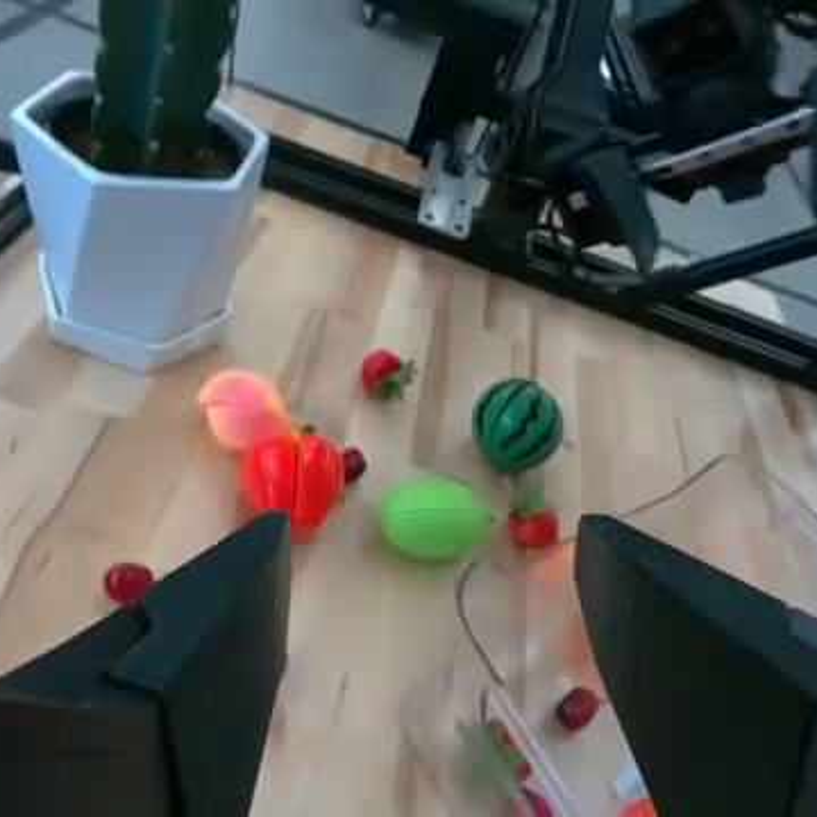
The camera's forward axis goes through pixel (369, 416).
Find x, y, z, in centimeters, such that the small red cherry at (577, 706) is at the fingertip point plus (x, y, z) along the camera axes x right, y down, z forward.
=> [10.1, 13.6, 28.1]
